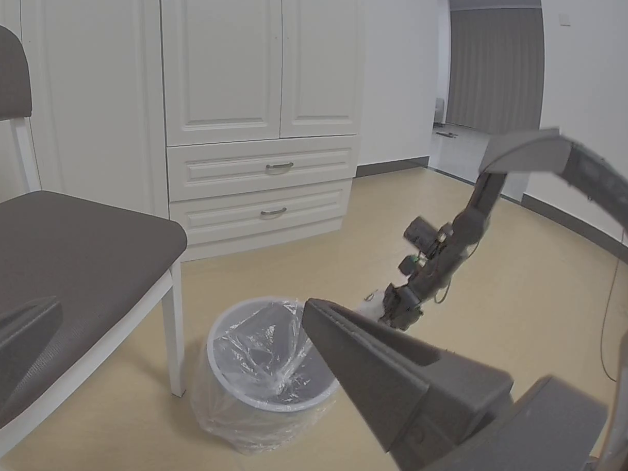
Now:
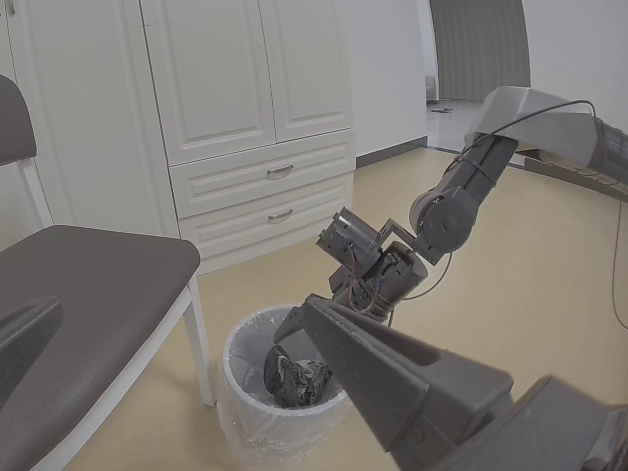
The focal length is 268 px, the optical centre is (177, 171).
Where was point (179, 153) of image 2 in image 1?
[179, 134]
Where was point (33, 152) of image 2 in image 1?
[28, 112]
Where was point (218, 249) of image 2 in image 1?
[206, 238]
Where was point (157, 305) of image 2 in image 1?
[136, 285]
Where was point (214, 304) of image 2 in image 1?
[195, 292]
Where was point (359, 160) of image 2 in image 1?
[360, 169]
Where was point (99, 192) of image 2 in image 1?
[93, 163]
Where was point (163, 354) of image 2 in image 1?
[137, 336]
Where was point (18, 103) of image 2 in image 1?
[20, 59]
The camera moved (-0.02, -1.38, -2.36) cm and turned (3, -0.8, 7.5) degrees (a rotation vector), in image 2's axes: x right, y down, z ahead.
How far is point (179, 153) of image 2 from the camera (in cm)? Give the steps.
Match in image 1: (179, 134)
Lens distortion: small
Without the rotation = (179, 134) rotated by (-3, 0.8, -7.5) degrees = (179, 148)
Disparity in y = 148 − 153 = -5 px, too small to triangulate
Depth ≈ 84.9 cm
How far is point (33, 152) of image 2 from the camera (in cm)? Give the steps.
Match in image 1: (28, 112)
Lens distortion: too large to triangulate
Depth ≈ 54.4 cm
